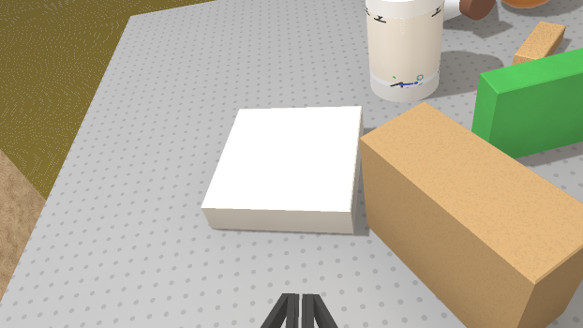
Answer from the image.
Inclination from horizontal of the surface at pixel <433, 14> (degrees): 90 deg
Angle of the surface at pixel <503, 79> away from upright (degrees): 90 deg
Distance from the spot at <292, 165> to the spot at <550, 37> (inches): 9.7 inches
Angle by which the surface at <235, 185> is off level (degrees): 0 deg
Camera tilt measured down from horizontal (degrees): 44 deg
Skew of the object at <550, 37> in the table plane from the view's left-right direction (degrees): 51 deg
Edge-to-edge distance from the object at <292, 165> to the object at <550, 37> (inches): 5.4 inches
